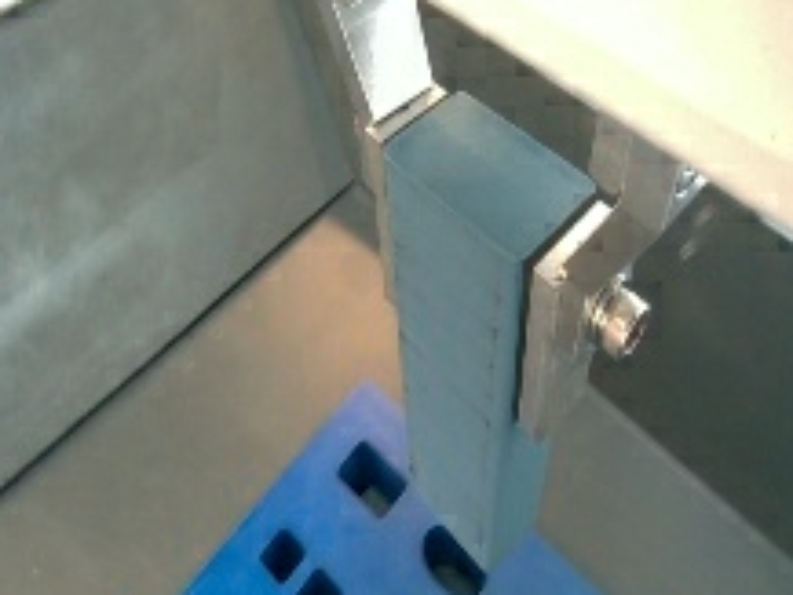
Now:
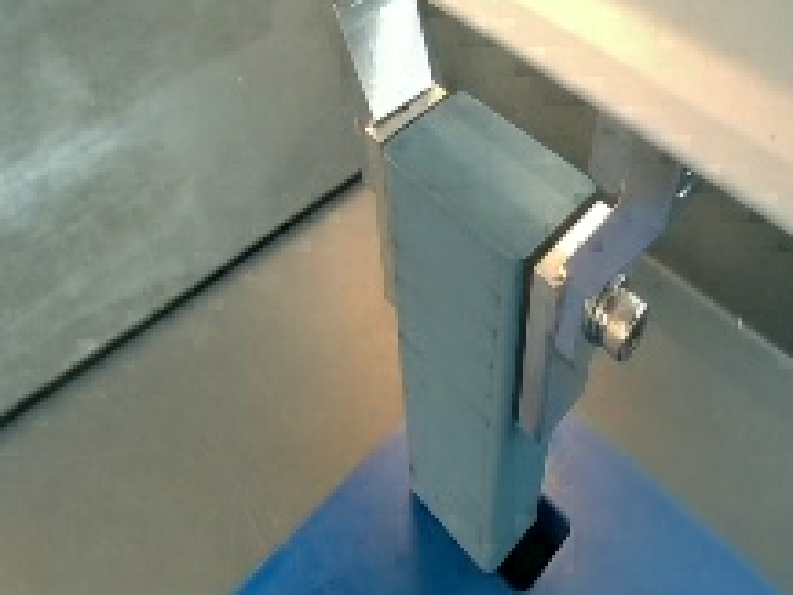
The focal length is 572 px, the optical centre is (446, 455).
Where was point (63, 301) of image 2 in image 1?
[96, 353]
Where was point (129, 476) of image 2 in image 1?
[154, 466]
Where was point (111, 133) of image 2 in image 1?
[117, 234]
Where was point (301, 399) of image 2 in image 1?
[259, 408]
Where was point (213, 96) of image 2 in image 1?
[184, 197]
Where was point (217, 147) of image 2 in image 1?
[189, 233]
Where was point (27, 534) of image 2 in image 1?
[95, 508]
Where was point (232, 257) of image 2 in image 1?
[204, 308]
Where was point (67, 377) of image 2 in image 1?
[102, 403]
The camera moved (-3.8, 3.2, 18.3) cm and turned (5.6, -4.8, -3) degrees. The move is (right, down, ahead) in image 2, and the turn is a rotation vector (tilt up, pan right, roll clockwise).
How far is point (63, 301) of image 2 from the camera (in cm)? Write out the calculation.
In image 1: (96, 353)
Lens distortion: small, but non-square pixels can throw off triangulation
Estimated depth ≈ 30.0 cm
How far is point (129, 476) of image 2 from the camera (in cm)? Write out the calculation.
In image 1: (154, 466)
Lens distortion: small
Corrected for the turn = (154, 466) rotated by (-5.6, 4.8, 3) degrees = (209, 507)
Shift in x = 209 - 129 = 80 px
Pixels from centre = 209 - 446 = -237 px
Depth = (focal length * move right - pixels from centre * move ahead) / shift = (572 * (-3.8) - (-237) * 18.3) / 80 = (-2173.6 - (-4337.1)) / 80 = 2163.5 / 80 = 27.0 cm
